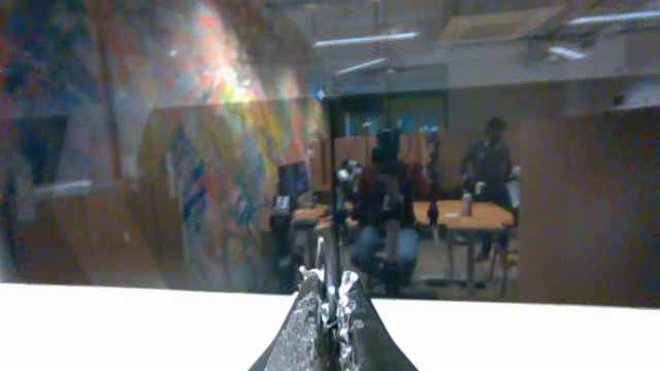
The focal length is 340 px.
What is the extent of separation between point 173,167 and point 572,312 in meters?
0.952

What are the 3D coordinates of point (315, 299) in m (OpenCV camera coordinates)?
(-0.003, 0.026, 0.076)

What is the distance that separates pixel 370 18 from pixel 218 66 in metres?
0.395

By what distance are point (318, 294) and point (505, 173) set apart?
2.454 ft

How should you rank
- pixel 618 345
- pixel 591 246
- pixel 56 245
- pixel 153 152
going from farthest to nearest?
pixel 56 245 > pixel 153 152 > pixel 591 246 > pixel 618 345

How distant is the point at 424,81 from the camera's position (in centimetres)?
74.0

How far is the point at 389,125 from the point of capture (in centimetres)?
75.1

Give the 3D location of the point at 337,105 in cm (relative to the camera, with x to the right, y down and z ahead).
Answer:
(2.5, -18.0, 77.0)

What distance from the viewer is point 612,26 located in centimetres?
66.1

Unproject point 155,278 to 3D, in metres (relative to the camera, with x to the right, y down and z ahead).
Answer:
(-0.456, 0.252, 0.885)

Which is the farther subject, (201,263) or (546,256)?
(201,263)

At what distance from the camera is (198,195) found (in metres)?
0.853

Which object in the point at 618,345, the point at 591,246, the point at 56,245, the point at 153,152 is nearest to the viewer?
the point at 618,345

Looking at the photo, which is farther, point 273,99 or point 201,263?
point 201,263

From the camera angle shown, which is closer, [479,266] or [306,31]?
[479,266]

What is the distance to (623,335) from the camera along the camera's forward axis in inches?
23.92

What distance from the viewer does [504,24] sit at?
70.6 centimetres

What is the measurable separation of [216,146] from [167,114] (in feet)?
0.508

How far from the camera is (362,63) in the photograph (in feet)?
2.544

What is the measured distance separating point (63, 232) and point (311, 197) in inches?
27.90

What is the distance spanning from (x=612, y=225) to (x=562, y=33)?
1.346ft

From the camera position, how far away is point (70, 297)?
2.809 ft

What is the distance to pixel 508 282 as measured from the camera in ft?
2.445
